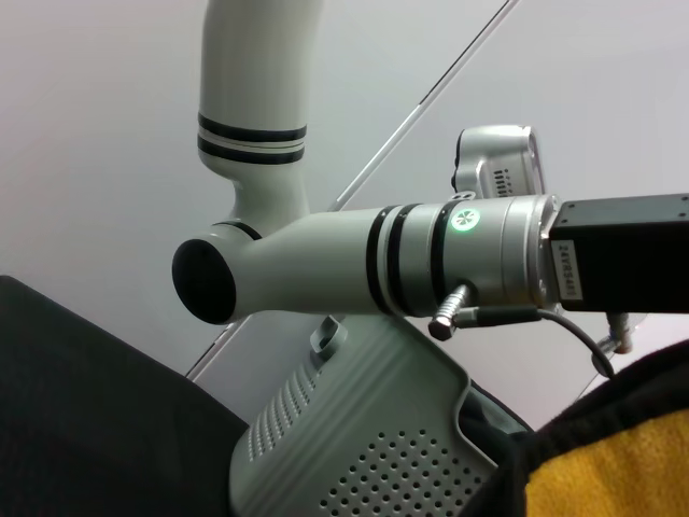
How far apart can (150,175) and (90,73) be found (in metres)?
0.103

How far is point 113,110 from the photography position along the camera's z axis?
0.605 meters

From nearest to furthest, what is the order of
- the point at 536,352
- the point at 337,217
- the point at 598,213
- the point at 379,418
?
the point at 598,213
the point at 337,217
the point at 379,418
the point at 536,352

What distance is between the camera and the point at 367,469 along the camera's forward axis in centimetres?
45.7

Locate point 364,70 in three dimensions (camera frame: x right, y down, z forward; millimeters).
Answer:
(12, -190, 652)

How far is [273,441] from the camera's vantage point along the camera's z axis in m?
0.494

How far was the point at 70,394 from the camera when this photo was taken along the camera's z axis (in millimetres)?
451

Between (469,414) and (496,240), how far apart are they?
263mm

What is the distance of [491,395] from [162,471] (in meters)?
0.395

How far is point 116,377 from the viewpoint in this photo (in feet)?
1.742

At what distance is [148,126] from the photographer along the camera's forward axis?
612 mm

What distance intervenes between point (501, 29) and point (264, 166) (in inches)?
17.68

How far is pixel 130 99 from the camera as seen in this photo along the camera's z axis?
60.8 centimetres

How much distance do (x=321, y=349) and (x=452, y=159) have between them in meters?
0.279

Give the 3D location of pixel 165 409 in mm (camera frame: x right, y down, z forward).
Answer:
(-156, 124, 549)

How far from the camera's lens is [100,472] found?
1.298ft

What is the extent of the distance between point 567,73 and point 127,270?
1.655 feet

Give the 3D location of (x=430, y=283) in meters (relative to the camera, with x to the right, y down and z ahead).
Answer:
(0.029, 0.008, 0.238)

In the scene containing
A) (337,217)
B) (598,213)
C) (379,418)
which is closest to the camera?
(598,213)

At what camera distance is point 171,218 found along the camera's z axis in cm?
62.4

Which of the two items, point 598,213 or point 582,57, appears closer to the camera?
point 598,213

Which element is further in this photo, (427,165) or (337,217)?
(427,165)

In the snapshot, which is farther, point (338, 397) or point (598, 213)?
point (338, 397)
